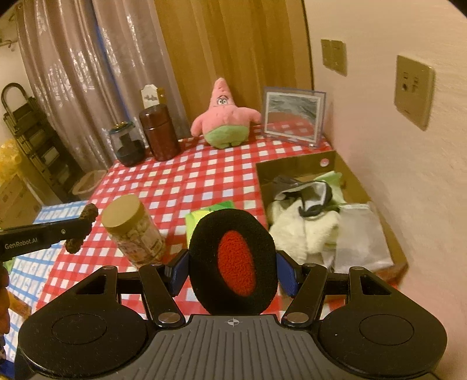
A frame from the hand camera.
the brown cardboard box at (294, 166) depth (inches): 20.9
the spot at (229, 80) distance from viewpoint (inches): 28.1
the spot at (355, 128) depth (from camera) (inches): 17.3
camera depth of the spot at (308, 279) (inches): 3.4
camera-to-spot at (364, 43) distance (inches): 11.0
